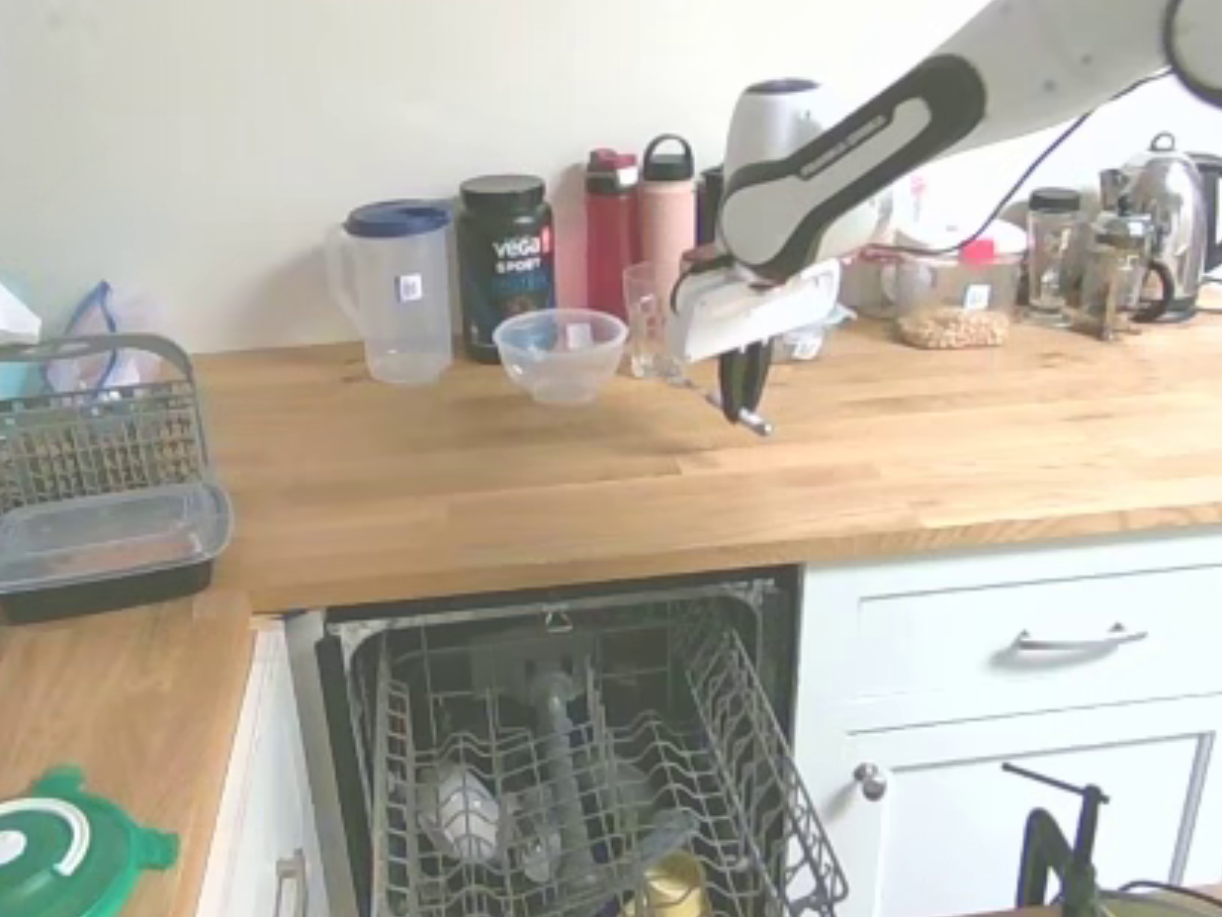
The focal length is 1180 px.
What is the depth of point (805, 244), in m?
0.949
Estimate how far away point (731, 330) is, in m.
1.146
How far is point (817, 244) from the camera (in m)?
0.955
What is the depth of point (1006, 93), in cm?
82.2
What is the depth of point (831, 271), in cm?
117.7
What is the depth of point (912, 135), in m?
0.857
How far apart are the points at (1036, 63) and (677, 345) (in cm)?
41.7
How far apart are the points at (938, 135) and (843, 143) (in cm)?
7.4
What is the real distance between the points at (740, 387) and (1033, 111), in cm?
44.1
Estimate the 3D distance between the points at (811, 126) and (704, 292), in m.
0.177
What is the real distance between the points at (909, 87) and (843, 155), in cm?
7.0
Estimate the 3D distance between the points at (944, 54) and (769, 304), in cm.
35.6
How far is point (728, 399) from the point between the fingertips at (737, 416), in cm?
2.6
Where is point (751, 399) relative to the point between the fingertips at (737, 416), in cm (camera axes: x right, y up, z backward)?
1.2, 1.9, 1.9
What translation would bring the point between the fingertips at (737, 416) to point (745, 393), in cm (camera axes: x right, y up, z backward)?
0.4, 2.5, 2.8
